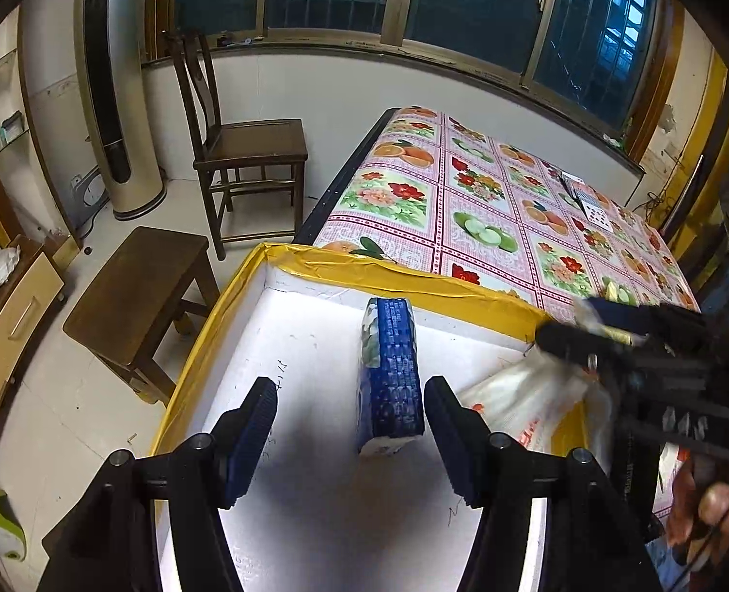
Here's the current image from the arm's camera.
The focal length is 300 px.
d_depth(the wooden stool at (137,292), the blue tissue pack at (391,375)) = 38 cm
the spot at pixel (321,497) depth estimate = 13 cm
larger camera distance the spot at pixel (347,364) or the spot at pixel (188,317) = the spot at pixel (188,317)
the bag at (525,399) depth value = 16 cm
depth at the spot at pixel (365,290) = 20 cm
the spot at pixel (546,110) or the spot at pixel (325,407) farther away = the spot at pixel (546,110)
